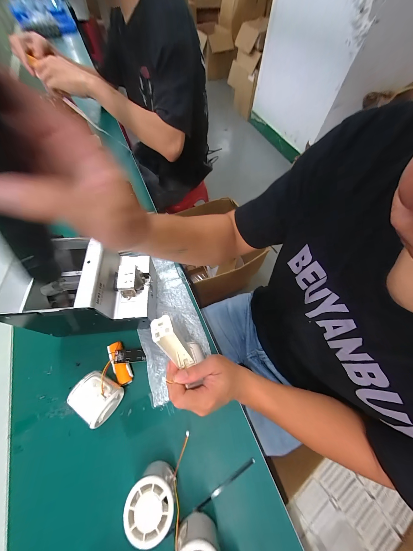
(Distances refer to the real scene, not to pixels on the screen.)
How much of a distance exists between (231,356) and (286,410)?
0.25m

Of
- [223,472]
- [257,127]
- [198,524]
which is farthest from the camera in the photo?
[257,127]

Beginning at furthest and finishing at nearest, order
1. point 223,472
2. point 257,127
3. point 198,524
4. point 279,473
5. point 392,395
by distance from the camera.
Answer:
point 257,127
point 279,473
point 223,472
point 198,524
point 392,395

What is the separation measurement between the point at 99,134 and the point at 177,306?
2.049 ft

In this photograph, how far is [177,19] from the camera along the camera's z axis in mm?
479

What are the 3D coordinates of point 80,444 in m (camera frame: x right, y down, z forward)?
(-0.197, 0.263, 0.288)

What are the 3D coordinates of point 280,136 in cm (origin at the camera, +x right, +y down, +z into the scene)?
(68.2, -128.1, 170.6)

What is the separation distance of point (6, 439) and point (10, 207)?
0.40m

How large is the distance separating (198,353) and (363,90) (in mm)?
1967

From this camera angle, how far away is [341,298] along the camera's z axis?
0.25 m

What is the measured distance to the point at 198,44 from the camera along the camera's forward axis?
0.58 m

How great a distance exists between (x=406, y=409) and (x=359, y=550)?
83.9 cm

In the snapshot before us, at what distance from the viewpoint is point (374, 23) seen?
3.103 ft

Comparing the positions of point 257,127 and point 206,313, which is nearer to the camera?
point 206,313

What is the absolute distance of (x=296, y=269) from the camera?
31.0 cm

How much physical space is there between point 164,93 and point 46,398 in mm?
738

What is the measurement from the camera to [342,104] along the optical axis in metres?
1.28

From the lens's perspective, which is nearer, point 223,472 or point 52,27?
point 223,472

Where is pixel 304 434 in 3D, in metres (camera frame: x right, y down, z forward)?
(0.147, 0.237, 0.276)

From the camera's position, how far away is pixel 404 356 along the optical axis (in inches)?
7.24

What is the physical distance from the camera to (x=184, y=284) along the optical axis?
41.5 cm

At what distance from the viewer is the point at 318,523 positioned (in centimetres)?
58.2

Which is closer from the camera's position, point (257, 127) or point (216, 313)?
point (216, 313)
